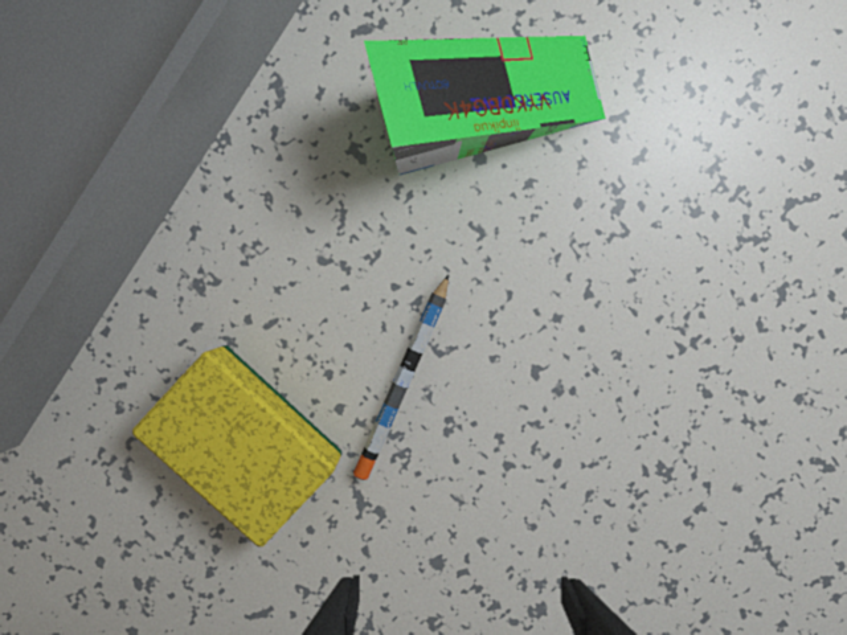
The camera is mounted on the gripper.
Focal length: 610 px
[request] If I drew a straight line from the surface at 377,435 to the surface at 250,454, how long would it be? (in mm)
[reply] 66 mm
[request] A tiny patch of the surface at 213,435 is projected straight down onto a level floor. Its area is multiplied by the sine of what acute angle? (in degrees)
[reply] 90 deg
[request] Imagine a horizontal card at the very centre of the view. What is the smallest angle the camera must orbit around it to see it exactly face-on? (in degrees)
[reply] 4 deg
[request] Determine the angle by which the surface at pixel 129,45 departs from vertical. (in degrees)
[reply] 90 deg
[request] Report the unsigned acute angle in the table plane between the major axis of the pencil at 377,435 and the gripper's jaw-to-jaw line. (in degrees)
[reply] 67 deg
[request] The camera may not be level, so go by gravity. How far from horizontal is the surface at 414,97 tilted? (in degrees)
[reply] 32 deg
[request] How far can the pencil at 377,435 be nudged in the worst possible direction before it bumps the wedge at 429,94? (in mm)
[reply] 58 mm
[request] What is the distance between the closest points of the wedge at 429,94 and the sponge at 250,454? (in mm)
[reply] 131 mm
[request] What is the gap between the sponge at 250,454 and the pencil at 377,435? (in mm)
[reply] 9 mm
